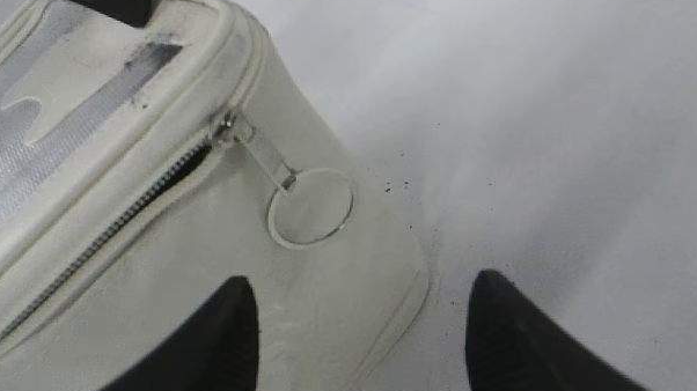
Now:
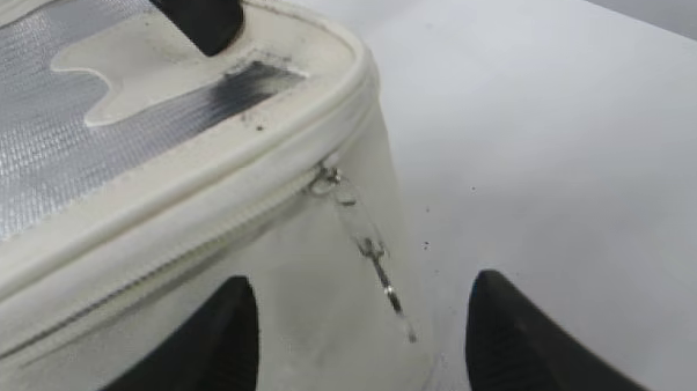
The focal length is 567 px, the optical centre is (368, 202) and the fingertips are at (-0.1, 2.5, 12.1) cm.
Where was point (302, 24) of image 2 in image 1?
[188, 4]
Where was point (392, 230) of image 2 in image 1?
[331, 162]
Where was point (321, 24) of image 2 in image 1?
[201, 0]
